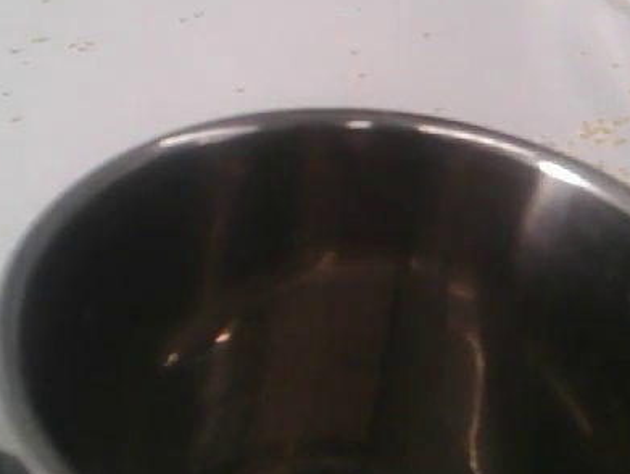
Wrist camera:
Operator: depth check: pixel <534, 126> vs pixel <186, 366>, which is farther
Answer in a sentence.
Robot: Given pixel <534, 126> and pixel <186, 366>, the farther one from the lens is pixel <534, 126>.
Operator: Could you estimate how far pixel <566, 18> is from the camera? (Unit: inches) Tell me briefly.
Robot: The image puts pixel <566, 18> at a depth of 9.1 inches.
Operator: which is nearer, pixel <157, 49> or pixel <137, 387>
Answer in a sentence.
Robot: Between pixel <157, 49> and pixel <137, 387>, the lens is nearest to pixel <137, 387>.
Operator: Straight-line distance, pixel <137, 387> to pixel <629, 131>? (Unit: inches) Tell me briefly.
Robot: The estimated distance from pixel <629, 131> to pixel <137, 387> is 6.0 inches.
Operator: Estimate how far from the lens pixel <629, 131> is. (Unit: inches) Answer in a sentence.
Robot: The distance between the camera and pixel <629, 131> comes out to 7.9 inches.
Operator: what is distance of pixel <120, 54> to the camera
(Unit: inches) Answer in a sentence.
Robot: Relative to the camera, pixel <120, 54> sits at a depth of 8.9 inches.
